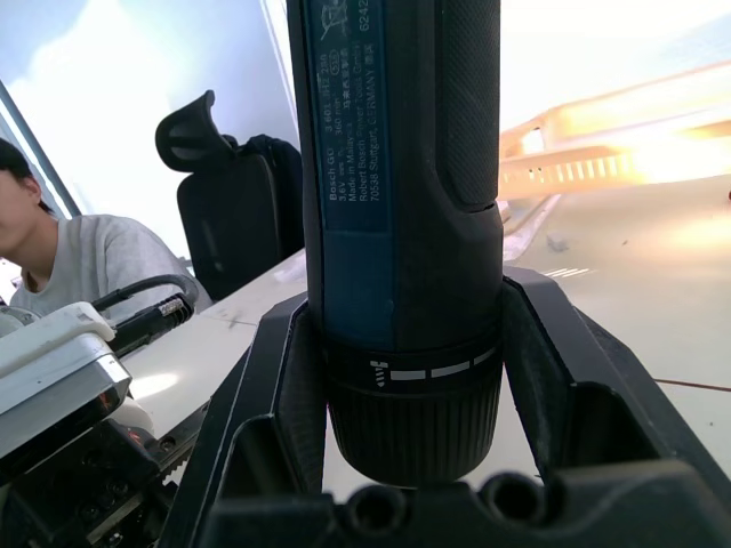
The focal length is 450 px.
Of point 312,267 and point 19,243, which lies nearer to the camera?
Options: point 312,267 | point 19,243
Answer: point 312,267
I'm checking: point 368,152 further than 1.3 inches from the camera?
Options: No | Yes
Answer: Yes
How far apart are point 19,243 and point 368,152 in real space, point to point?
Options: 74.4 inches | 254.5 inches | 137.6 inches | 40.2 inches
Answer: 40.2 inches
